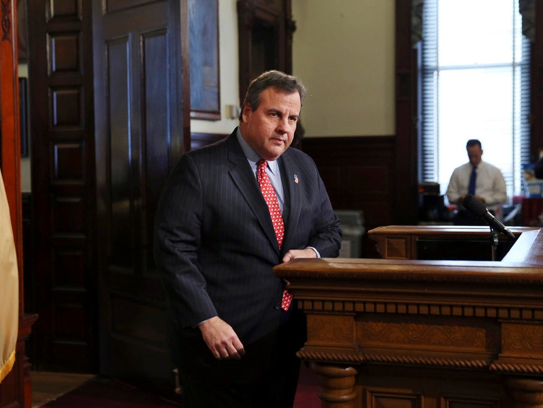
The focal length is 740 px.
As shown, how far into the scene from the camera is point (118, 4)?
4.44 meters

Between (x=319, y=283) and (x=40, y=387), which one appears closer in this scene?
(x=319, y=283)

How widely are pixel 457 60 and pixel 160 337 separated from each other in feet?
17.0

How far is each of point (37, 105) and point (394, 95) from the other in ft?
14.4

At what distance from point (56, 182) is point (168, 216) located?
3034 mm

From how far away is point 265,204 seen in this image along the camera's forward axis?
86.0 inches

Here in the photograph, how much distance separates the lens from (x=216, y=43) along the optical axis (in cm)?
631

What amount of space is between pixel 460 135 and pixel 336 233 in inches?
239

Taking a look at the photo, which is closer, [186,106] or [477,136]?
[186,106]

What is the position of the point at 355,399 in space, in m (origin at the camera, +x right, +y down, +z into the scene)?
(0.20, 0.46, 1.73)

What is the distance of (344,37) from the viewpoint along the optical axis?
8.27 meters

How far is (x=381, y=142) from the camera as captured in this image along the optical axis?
8239 millimetres

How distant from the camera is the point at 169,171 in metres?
4.06

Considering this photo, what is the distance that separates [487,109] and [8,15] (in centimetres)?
599

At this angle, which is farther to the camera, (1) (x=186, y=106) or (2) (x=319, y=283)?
(1) (x=186, y=106)

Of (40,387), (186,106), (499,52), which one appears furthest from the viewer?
(499,52)

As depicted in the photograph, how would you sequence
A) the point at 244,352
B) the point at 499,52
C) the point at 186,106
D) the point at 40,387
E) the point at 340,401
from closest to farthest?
the point at 340,401
the point at 244,352
the point at 186,106
the point at 40,387
the point at 499,52

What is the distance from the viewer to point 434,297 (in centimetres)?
163

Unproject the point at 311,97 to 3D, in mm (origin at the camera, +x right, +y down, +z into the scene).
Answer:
(460, -1218, 8447)

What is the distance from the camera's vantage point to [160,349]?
4.31 metres

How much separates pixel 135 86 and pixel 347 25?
4.43m

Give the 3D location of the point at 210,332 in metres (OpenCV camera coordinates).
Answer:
(-0.17, 0.35, 2.01)

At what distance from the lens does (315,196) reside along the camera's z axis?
7.79 ft
